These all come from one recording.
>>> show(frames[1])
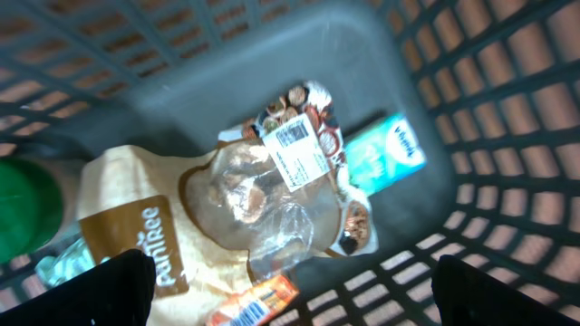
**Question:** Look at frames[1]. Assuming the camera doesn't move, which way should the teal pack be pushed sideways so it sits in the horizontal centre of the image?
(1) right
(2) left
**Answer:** 2

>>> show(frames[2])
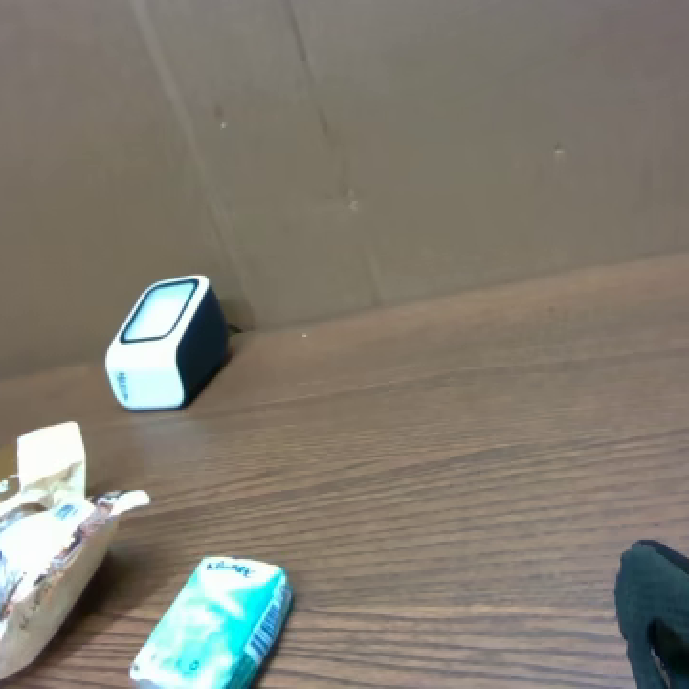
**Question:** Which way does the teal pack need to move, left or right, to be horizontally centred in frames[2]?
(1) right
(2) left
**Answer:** 1

